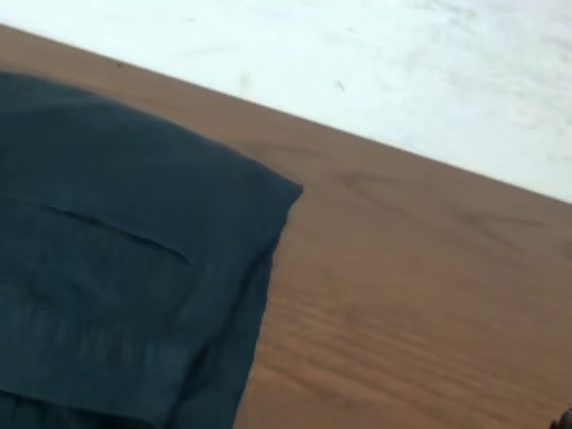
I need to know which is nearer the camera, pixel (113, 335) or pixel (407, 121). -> Pixel (113, 335) is closer to the camera.
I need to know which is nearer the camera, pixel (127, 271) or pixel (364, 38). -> Pixel (127, 271) is closer to the camera.
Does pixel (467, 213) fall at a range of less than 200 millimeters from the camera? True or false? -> False.
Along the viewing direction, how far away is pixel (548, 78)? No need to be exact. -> Roughly 562 millimeters from the viewpoint.
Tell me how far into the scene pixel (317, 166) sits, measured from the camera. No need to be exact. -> Close to 528 millimeters.
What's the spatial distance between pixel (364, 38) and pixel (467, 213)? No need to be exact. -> About 181 millimeters, straight-line.
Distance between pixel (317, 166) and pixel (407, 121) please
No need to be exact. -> Best guess: 122 millimeters.
